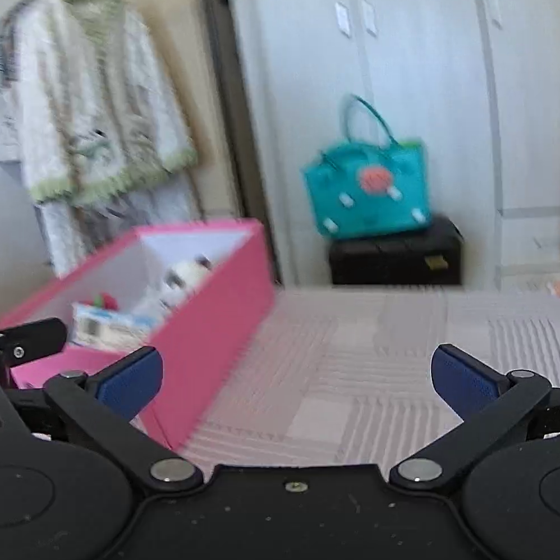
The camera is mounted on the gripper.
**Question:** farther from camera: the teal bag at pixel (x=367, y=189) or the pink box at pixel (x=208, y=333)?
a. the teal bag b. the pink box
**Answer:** a

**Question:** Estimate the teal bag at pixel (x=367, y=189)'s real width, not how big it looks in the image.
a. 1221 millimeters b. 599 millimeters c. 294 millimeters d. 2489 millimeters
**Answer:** c

